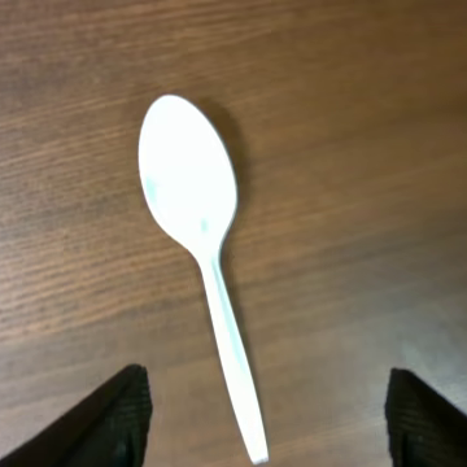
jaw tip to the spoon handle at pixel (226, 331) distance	97 mm
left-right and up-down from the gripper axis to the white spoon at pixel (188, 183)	left by 32 mm and up by 18 mm
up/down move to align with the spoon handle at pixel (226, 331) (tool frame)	down by 48 mm
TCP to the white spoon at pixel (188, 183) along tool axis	92 mm
